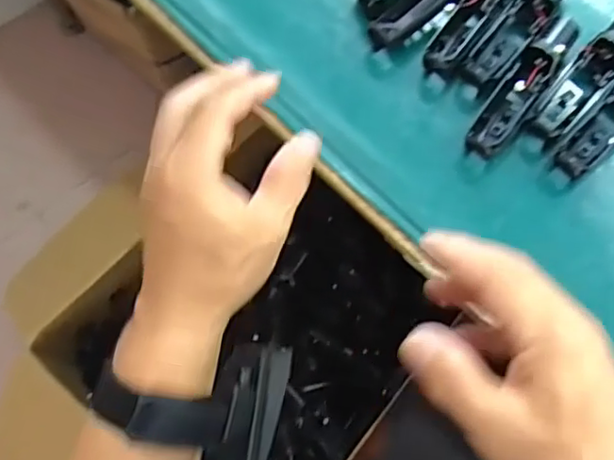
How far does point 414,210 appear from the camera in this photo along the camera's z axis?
395mm

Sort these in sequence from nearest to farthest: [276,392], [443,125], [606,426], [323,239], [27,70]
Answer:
1. [606,426]
2. [276,392]
3. [443,125]
4. [323,239]
5. [27,70]

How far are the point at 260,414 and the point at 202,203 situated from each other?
12.8cm

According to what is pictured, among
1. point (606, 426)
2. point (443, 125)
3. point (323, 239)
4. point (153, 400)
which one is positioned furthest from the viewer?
point (323, 239)

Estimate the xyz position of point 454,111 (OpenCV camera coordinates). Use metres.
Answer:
(0.106, -0.085, 0.418)

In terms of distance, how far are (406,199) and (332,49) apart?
0.423 ft

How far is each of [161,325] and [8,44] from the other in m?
1.335

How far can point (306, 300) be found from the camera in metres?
0.867

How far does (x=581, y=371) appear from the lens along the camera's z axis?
9.17 inches

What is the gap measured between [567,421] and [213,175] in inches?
8.45

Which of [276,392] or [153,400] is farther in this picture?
[276,392]

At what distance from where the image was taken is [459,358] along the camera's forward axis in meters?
0.262

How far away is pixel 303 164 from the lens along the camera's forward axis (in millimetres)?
348

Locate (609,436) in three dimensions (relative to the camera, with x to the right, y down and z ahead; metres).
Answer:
(0.126, 0.088, 0.232)

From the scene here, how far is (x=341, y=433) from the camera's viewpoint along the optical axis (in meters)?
0.804

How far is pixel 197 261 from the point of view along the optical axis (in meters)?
0.327

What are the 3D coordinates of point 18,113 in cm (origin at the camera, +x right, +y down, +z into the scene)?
(-62.2, -26.2, 151.2)

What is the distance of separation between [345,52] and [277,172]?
146 millimetres

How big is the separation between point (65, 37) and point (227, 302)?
4.305ft

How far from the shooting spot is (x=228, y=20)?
0.459m

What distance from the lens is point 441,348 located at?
10.56 inches

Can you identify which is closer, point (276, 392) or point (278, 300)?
point (276, 392)
